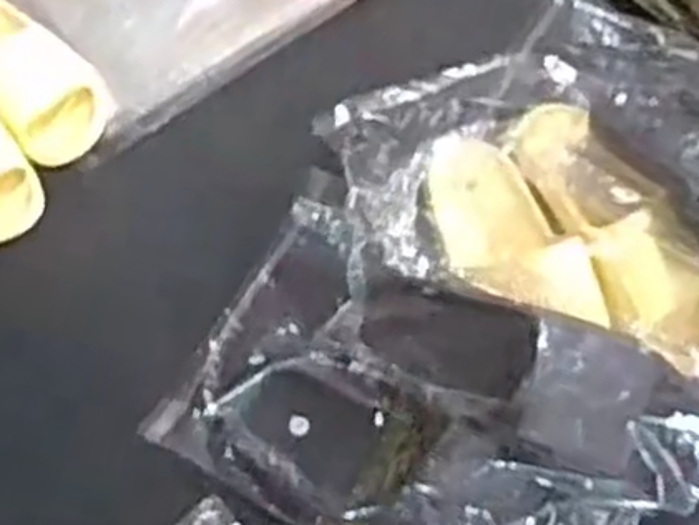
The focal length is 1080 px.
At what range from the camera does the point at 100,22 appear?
41.07 inches

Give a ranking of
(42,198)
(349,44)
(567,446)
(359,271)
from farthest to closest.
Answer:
(349,44) → (42,198) → (359,271) → (567,446)

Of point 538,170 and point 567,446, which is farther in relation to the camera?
point 538,170

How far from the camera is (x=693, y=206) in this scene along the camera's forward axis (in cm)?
85.0

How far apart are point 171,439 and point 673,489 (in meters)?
0.37

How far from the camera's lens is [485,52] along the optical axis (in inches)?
41.02

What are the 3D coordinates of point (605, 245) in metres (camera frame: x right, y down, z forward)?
(0.202, -0.014, 0.889)

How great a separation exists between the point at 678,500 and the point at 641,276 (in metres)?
0.18

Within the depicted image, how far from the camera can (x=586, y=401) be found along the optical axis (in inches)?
30.79

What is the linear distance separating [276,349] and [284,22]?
1.143ft

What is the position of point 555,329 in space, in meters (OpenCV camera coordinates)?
(0.147, 0.048, 0.801)

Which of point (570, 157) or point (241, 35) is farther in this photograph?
point (241, 35)

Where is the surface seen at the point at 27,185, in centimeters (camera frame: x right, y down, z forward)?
(-28.9, -6.9, 94.6)

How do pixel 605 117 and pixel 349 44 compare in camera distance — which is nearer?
pixel 605 117

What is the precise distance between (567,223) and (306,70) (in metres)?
0.28

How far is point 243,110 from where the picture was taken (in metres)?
0.99

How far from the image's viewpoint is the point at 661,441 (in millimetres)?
795

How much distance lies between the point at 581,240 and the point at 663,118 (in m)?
0.11

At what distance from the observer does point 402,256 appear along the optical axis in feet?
3.04

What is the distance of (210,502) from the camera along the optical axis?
79.6 cm

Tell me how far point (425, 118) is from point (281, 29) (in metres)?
0.18

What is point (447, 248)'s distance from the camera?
90.0cm

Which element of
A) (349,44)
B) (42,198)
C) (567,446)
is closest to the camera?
(567,446)
